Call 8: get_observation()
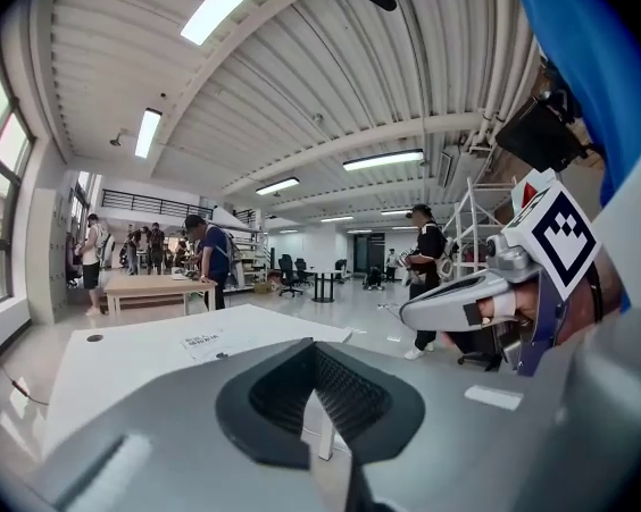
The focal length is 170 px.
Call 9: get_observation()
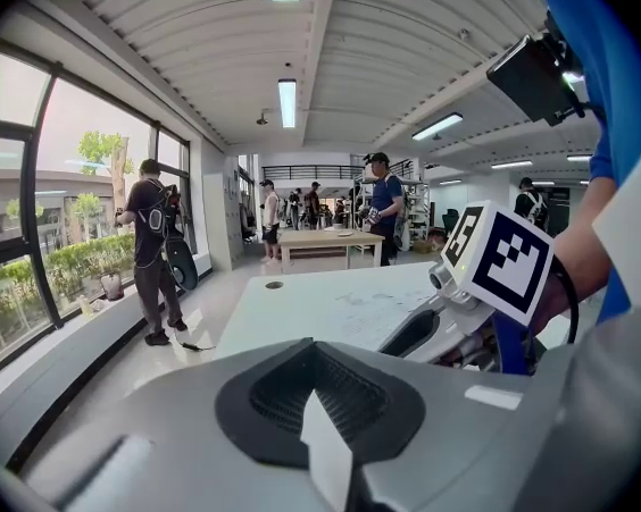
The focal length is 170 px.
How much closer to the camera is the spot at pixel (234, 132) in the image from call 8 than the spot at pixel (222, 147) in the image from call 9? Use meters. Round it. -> 1.2 meters.
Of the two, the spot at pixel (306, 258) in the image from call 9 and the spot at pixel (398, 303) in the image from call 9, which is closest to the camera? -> The spot at pixel (398, 303) in the image from call 9.
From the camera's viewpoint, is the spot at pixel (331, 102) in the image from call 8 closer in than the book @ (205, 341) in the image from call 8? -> No.
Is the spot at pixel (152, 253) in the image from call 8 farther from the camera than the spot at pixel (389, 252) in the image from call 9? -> Yes.
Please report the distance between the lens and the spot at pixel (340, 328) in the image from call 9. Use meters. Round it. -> 0.3 meters.
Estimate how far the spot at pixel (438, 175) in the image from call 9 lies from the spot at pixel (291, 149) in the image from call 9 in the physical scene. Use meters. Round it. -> 4.5 meters.
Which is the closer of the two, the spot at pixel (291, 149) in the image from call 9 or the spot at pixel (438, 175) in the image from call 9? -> The spot at pixel (291, 149) in the image from call 9.
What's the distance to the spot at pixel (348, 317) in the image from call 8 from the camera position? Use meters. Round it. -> 2.9 meters.
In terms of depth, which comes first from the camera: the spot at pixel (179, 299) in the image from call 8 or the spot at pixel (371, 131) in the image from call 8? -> The spot at pixel (371, 131) in the image from call 8.
